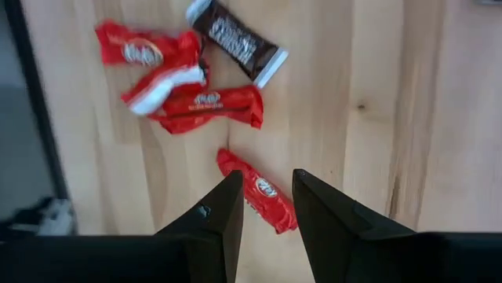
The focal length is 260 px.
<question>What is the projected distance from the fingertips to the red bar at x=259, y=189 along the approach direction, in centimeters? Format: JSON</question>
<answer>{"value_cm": 7.9}</answer>
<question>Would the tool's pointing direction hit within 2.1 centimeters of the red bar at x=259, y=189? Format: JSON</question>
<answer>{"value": false}</answer>
